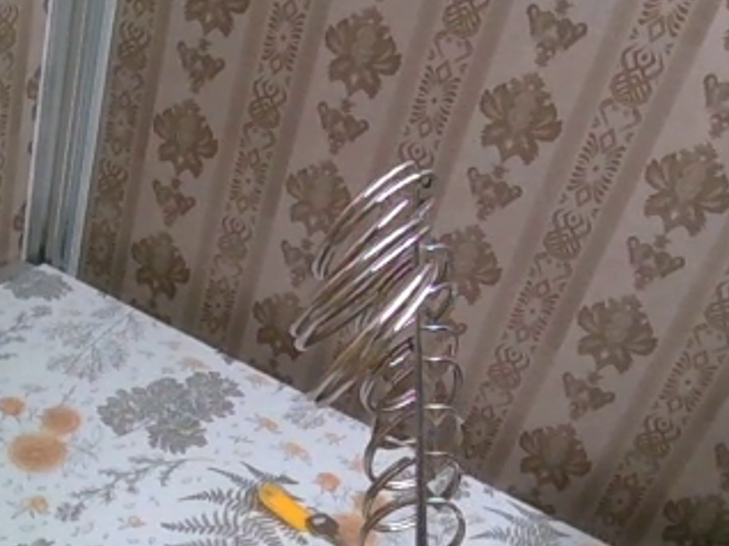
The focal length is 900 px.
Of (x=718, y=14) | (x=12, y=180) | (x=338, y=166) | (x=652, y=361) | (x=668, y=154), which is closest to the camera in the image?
(x=718, y=14)

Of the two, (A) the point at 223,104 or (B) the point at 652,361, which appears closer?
(B) the point at 652,361

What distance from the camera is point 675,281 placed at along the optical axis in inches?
27.81

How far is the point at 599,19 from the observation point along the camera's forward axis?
667mm

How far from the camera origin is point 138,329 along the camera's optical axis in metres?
0.830

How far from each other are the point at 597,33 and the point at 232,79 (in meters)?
0.316

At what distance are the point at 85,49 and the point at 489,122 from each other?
375 millimetres

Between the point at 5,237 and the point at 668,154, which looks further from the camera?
the point at 5,237

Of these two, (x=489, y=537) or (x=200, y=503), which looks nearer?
(x=200, y=503)

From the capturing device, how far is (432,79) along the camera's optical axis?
0.730 m

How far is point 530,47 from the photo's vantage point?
2.273 feet

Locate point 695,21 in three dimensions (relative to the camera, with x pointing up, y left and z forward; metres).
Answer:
(0.180, -0.239, 0.642)

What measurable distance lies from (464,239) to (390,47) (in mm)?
169

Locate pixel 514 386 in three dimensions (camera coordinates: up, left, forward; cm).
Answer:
(-10.2, -13.5, 79.1)

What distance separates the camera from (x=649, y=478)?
30.25 inches

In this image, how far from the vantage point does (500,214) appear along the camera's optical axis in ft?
2.441

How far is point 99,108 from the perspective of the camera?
0.861 metres

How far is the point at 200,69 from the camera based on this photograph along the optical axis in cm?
80.8

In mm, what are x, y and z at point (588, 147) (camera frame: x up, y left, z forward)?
(97, -176, 700)

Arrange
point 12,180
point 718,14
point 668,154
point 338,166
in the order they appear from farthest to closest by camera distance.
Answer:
1. point 12,180
2. point 338,166
3. point 668,154
4. point 718,14

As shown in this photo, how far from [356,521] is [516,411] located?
0.195m

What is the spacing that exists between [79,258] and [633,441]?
0.576 meters

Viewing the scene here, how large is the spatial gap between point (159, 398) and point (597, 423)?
14.85 inches
